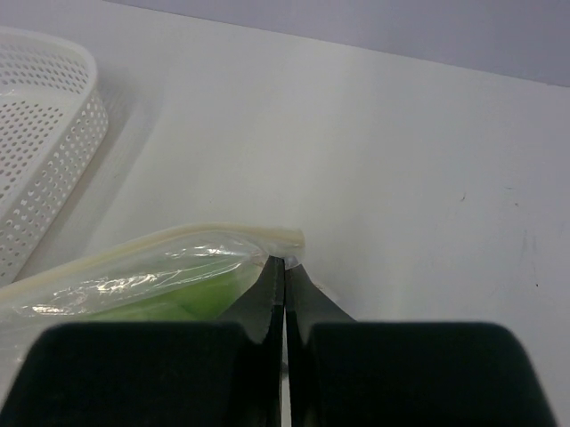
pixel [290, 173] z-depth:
0.425 m.
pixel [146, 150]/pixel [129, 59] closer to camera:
Pixel [146, 150].
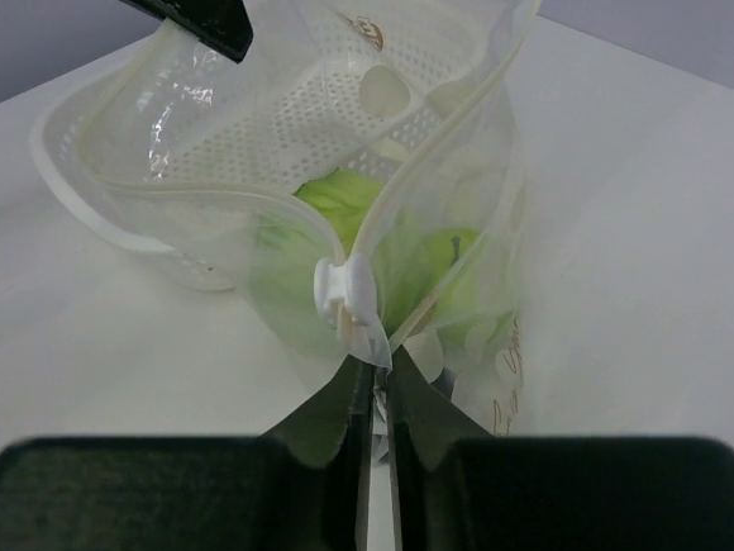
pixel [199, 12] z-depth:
0.185 m.
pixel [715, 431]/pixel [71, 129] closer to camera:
Pixel [715, 431].
